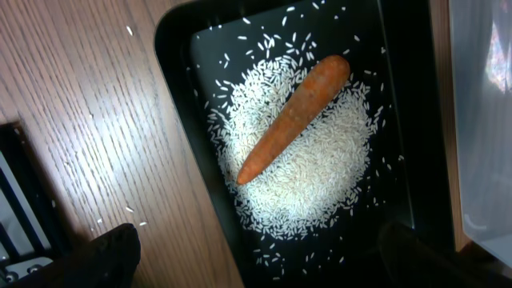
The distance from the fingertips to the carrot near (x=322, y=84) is thirteen centimetres.
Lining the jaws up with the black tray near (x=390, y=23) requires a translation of eleven centimetres to the right and seven centimetres up.
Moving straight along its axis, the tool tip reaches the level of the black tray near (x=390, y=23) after sixteen centimetres.
